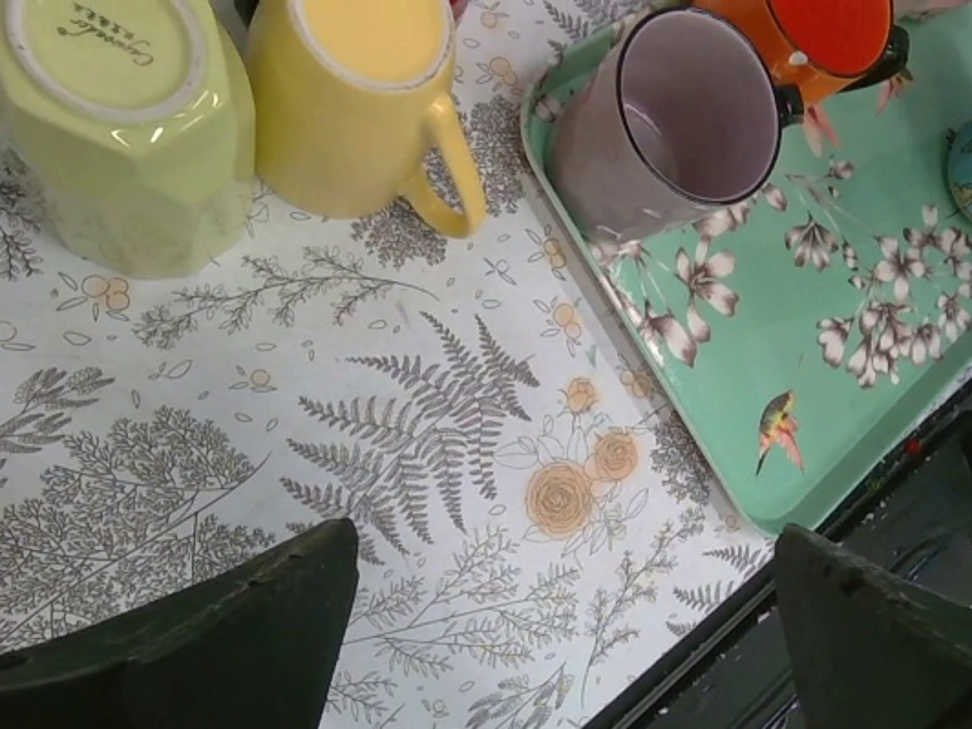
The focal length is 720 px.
[request] Would a small move of the gripper to the camera's right take it farther from the orange mug?
[reply] no
[request] Tapping the orange mug on its right edge sends it which way, toward the centre or away from the centre of the image?
[reply] toward the centre
